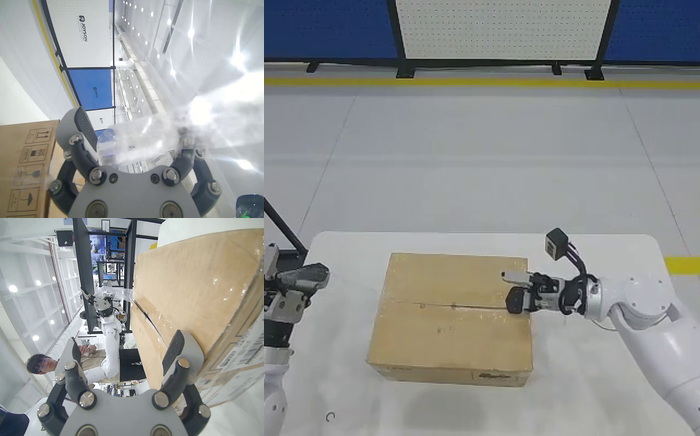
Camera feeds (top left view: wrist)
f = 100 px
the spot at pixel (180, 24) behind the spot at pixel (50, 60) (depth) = 3.19 m
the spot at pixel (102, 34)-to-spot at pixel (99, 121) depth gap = 1.99 m
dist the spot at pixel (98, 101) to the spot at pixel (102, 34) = 1.81 m
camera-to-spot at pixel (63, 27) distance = 1.58 m
